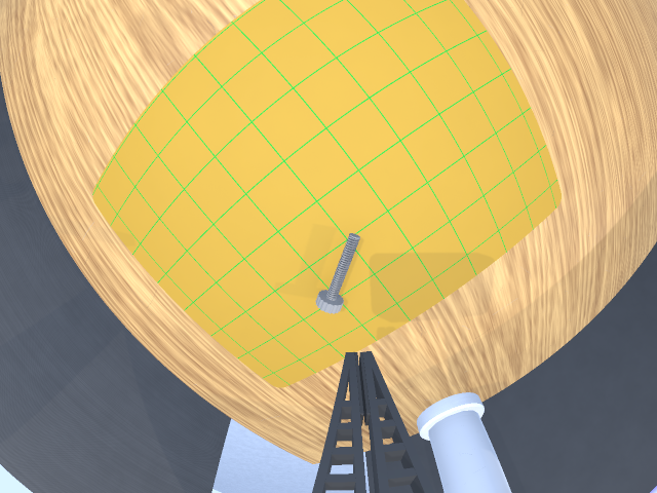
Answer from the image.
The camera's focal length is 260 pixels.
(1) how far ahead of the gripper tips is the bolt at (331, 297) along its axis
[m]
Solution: 0.070
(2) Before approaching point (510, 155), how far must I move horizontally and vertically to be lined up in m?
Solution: 0.121 right / 0.097 up
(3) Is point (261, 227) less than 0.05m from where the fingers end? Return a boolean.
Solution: False
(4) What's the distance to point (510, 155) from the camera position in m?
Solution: 0.155
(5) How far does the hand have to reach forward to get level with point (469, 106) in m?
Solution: 0.082
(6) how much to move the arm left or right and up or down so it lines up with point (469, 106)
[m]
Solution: 0.082 right / 0.127 up
